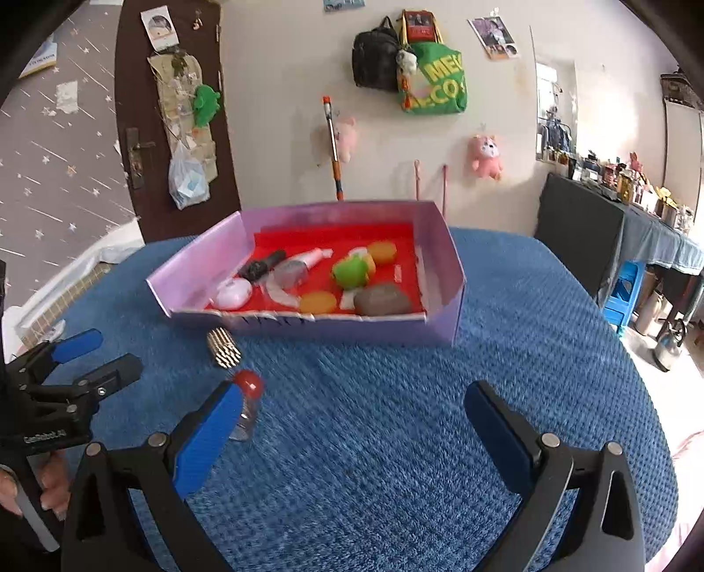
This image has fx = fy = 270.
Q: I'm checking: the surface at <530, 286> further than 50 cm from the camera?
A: no
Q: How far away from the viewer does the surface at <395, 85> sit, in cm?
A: ~91.2 cm
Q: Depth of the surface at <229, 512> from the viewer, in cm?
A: ~11.8 cm
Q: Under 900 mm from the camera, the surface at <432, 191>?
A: no
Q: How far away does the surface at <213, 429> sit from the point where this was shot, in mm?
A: ~79 mm
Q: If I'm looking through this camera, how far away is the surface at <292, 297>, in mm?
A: ~300 mm
